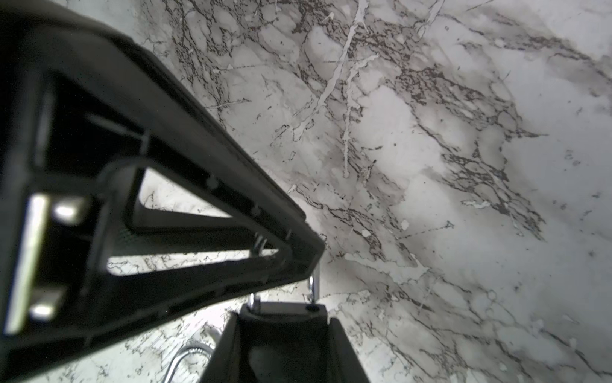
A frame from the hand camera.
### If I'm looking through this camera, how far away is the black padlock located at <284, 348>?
8.6cm.

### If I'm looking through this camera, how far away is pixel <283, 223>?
7.3cm.

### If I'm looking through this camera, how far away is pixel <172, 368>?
15.1cm.

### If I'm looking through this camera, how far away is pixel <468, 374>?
14.8cm.

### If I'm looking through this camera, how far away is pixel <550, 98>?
16.4cm.

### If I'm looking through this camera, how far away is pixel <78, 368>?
15.3cm.

